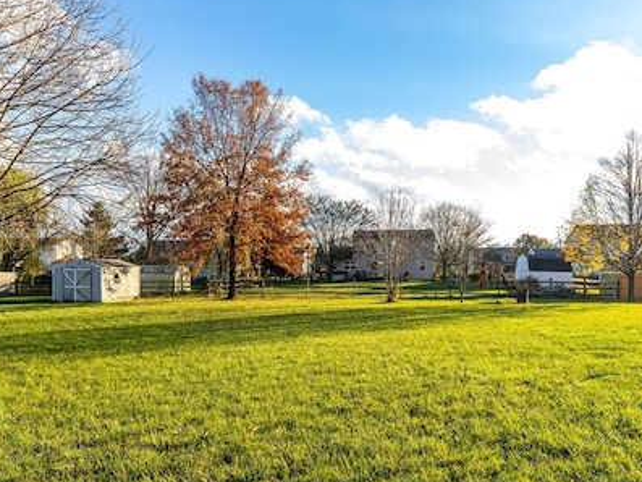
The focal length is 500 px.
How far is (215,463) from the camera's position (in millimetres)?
3680

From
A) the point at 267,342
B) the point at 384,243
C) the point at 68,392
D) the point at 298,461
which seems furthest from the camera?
the point at 384,243

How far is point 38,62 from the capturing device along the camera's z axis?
7397mm

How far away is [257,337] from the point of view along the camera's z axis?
10.9 meters

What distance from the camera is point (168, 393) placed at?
5.85 m

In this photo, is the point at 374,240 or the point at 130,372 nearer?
the point at 130,372

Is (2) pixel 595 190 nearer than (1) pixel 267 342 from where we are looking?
No

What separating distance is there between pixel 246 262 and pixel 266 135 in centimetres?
738

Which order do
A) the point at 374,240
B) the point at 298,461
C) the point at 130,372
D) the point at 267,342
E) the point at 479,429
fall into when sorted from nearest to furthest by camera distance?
the point at 298,461 < the point at 479,429 < the point at 130,372 < the point at 267,342 < the point at 374,240

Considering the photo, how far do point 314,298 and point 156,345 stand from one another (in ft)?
57.3

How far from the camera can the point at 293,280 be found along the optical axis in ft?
173

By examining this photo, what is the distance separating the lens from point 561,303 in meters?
23.6

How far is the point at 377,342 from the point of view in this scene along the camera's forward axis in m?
10.0

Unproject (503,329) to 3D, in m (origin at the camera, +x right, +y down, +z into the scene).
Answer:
(4.45, 2.18, 12.13)

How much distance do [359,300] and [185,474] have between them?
22.4m

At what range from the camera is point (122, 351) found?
9.07 m

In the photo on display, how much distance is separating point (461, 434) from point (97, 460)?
9.92 feet

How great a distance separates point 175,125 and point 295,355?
21.2 metres

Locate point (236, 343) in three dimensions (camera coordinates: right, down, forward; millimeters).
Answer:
(-1714, 2104, 9944)

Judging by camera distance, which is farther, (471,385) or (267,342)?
(267,342)

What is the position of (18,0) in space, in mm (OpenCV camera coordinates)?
(-4368, -3440, 7313)

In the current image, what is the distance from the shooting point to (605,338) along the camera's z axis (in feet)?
33.4

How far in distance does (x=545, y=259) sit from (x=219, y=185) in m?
35.5
